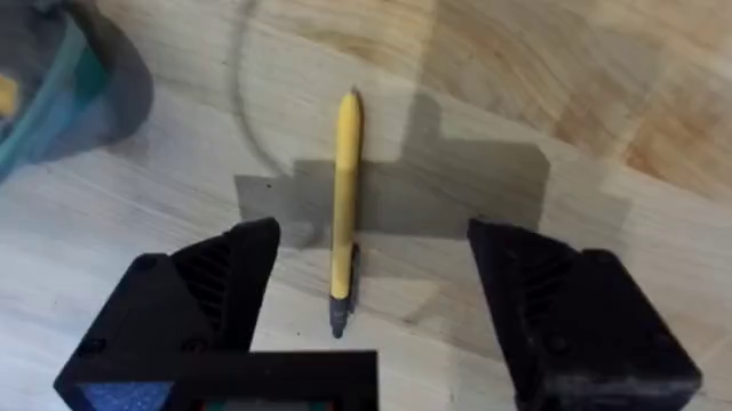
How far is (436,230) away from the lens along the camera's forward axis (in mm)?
212

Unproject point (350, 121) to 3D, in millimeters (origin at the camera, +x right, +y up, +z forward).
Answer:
(-9, 34, 182)

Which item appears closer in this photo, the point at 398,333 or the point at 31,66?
the point at 31,66

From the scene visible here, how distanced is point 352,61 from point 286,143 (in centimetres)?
5.1

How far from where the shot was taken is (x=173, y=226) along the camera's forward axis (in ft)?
0.761

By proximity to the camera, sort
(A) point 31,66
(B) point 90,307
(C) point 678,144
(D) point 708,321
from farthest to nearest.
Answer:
(B) point 90,307
(D) point 708,321
(C) point 678,144
(A) point 31,66

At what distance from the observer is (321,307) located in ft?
0.817

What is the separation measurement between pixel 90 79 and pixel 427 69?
14.4cm

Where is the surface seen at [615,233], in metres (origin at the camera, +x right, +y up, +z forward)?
(0.118, -0.016, 0.201)

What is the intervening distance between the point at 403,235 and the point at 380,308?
5.4 centimetres

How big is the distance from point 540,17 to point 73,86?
7.29 inches

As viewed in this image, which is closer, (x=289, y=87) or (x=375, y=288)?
(x=289, y=87)

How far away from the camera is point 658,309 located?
220 mm

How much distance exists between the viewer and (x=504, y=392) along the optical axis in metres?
0.267

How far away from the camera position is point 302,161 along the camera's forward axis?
0.663 feet

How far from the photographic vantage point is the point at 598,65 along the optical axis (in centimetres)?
16.5

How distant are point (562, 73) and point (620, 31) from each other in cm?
2.4

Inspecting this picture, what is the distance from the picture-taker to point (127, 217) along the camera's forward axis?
0.232m

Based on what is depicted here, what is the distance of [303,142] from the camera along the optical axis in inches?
7.75

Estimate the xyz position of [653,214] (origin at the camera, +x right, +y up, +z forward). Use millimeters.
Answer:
(131, -7, 193)

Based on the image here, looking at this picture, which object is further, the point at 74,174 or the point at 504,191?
the point at 74,174

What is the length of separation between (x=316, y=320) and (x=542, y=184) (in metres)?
0.152

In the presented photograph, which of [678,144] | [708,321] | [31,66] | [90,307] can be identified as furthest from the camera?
[90,307]
